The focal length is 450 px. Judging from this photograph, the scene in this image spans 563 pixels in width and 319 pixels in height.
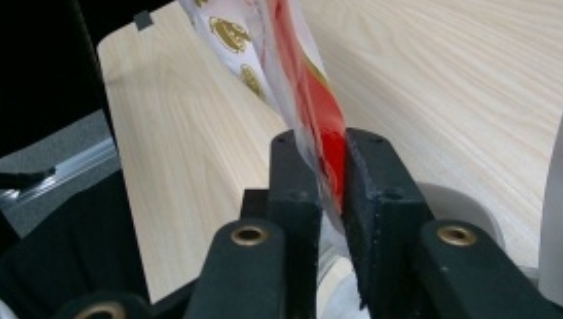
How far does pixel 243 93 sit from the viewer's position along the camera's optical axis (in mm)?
396

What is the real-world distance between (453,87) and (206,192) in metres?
0.20

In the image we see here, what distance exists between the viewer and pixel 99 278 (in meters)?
0.41

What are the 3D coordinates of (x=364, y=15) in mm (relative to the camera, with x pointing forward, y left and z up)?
(419, -79, 138)

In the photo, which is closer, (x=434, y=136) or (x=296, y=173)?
(x=296, y=173)

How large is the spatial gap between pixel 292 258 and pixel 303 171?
18 mm

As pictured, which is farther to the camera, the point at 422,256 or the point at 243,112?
the point at 243,112

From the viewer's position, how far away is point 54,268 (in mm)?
416

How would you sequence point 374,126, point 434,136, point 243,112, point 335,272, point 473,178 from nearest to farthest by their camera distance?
point 335,272, point 473,178, point 434,136, point 374,126, point 243,112

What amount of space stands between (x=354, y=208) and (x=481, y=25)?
328 mm

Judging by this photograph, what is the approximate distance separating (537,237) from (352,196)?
0.628 ft

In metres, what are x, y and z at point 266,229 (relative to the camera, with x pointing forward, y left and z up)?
(0.075, 0.003, -0.012)

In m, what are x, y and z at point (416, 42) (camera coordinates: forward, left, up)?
(0.369, -0.113, 0.099)

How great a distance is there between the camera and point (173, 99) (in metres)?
0.43

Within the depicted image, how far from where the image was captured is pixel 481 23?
1.180 feet

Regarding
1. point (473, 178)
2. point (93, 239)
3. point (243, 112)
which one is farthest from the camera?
point (93, 239)

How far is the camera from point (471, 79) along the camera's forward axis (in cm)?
32.4

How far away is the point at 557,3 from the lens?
0.35m

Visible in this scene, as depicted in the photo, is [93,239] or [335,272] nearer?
[335,272]

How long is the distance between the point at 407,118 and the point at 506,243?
0.11 metres

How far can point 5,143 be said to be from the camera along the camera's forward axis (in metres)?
1.32

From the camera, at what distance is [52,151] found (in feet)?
4.89

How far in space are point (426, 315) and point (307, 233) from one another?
24 mm
